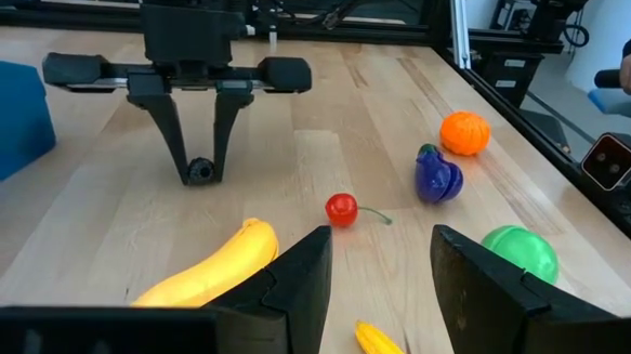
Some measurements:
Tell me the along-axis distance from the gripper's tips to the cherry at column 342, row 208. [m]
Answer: Close to 0.144 m.
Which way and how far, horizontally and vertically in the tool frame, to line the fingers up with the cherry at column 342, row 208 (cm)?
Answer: The in-plane displacement from the gripper axis to the cherry at column 342, row 208 amounts to 1.6 cm to the left and 5.5 cm down.
